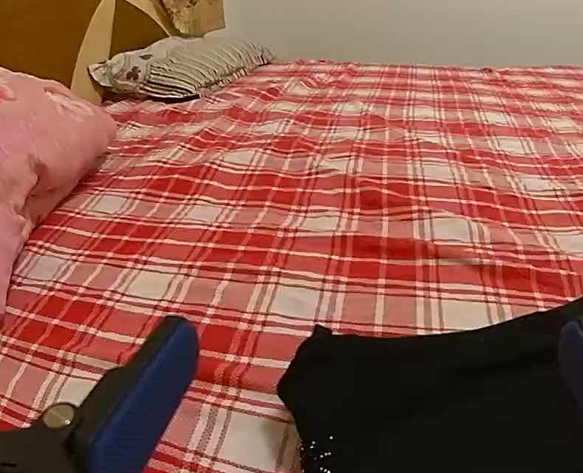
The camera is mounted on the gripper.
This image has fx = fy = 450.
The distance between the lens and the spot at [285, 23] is 2228 millimetres.
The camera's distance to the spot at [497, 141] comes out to 793 millimetres.
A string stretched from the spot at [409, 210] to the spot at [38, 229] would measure 531 millimetres.
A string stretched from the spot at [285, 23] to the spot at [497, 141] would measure 1778 millimetres.
